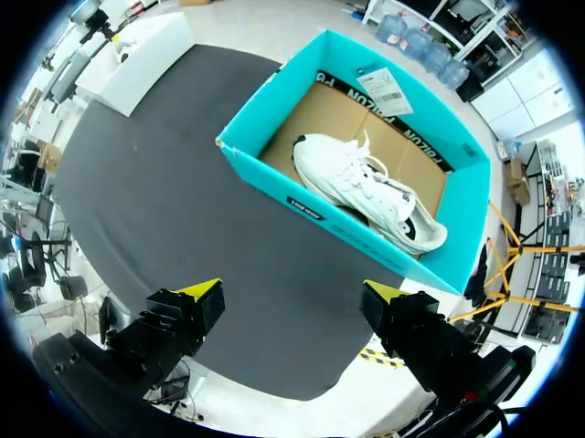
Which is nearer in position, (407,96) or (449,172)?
(407,96)

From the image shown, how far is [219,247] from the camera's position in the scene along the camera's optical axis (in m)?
0.33

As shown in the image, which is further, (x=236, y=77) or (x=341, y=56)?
(x=236, y=77)

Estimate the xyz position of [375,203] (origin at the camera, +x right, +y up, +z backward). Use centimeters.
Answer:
(11.3, 1.5, -24.8)

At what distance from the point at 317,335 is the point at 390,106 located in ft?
1.58

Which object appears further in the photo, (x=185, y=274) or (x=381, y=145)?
(x=381, y=145)

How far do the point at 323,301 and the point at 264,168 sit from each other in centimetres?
26.8

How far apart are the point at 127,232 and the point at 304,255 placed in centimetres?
39.0

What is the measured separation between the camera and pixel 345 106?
14.19 inches

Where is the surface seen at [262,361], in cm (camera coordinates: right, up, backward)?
(-6.3, -30.6, -31.4)

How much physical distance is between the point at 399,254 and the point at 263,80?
1.421 ft

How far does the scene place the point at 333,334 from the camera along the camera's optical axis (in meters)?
0.33

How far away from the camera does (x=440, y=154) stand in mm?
332

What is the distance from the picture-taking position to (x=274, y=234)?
0.34m

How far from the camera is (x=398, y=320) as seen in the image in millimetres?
70

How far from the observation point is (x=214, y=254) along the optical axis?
1.070 feet

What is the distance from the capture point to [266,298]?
1.071 ft
